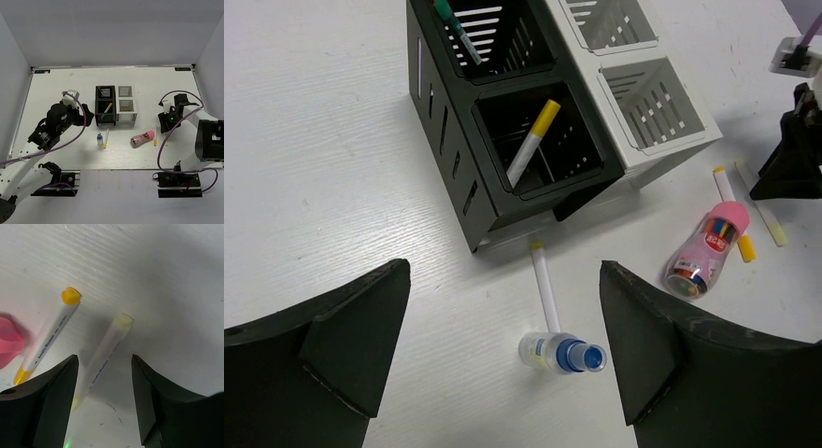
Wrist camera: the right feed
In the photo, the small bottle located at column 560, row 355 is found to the right of the gripper.
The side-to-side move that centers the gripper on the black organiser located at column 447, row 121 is 4.8 cm to the left.
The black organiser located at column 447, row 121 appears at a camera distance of 28.2 cm.
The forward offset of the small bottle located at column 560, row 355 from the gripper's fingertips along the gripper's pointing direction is 1.3 cm.
